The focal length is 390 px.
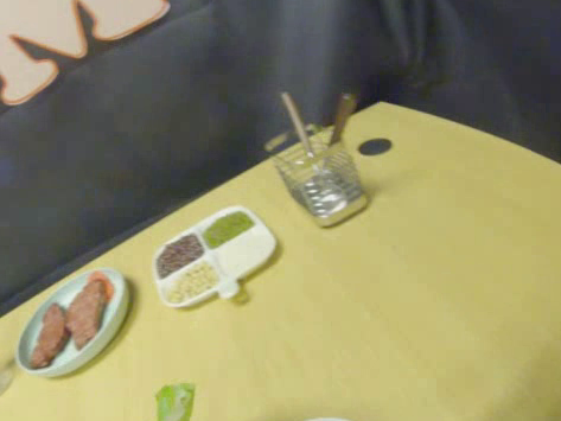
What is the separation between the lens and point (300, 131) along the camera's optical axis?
0.515m

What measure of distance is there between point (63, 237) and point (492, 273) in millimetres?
777

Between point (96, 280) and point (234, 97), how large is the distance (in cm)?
47.7

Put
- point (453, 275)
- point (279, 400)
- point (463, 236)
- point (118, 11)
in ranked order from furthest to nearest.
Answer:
point (118, 11) > point (463, 236) > point (453, 275) > point (279, 400)

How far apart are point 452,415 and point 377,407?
0.203 ft

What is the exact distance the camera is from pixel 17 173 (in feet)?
2.126

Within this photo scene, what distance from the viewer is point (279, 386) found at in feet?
1.009

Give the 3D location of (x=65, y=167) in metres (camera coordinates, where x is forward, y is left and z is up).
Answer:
(0.683, 0.410, 0.114)

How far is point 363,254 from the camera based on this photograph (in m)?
0.427

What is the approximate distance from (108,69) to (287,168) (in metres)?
0.427

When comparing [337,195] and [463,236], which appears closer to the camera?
[463,236]

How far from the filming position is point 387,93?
796mm

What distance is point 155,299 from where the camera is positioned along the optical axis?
0.489 m

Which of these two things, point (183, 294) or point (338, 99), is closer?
point (183, 294)

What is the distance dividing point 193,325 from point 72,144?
49.8 cm

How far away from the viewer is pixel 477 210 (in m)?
0.410

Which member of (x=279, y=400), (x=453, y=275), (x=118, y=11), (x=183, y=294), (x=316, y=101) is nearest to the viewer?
(x=279, y=400)

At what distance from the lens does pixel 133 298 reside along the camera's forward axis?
50.9 cm

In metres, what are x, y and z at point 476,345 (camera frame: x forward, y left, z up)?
(0.269, -0.167, -0.108)

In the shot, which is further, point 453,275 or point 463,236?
point 463,236

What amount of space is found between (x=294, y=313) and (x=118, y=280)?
0.954 feet

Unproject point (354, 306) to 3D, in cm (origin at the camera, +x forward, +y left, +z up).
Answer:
(36.5, -7.5, -10.2)

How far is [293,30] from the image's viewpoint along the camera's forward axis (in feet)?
2.324
